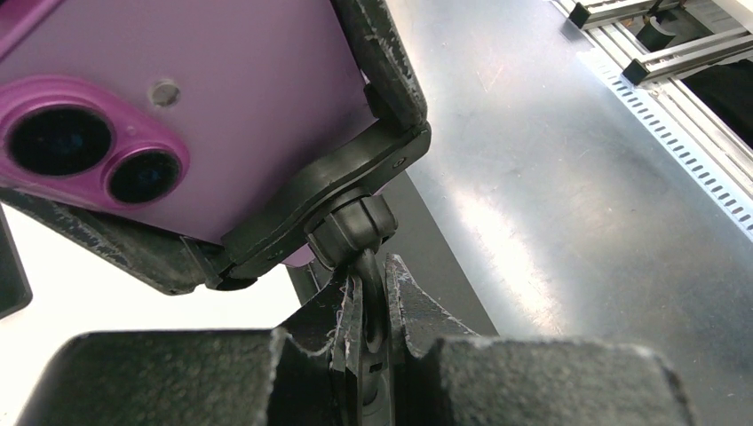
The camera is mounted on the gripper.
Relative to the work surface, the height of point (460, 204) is 0 mm.
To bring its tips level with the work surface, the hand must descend 191 mm.
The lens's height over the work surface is 330 mm.
